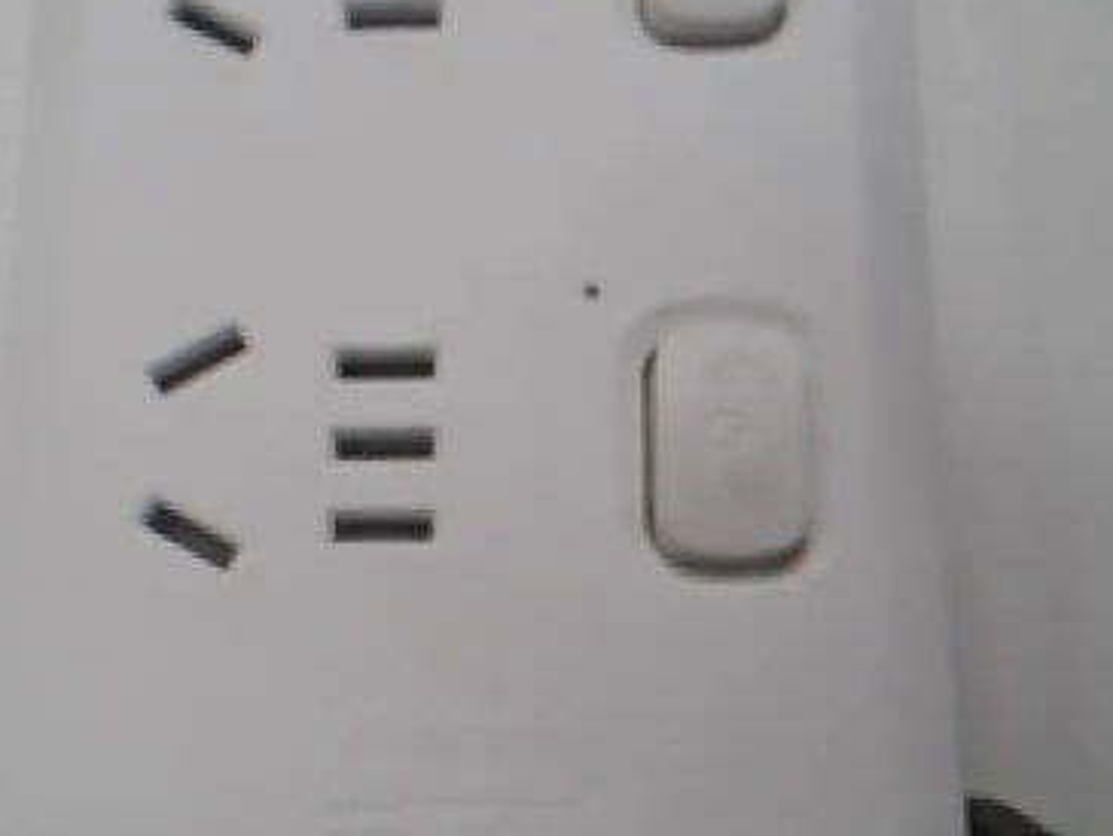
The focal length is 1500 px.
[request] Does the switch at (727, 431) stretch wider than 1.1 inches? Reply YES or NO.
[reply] NO
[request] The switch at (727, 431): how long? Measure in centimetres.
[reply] 1.9 centimetres
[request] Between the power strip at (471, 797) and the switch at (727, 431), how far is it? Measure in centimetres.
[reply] 3.3 centimetres
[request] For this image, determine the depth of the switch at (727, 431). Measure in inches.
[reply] 4.3 inches
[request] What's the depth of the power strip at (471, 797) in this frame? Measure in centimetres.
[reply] 10.5 centimetres
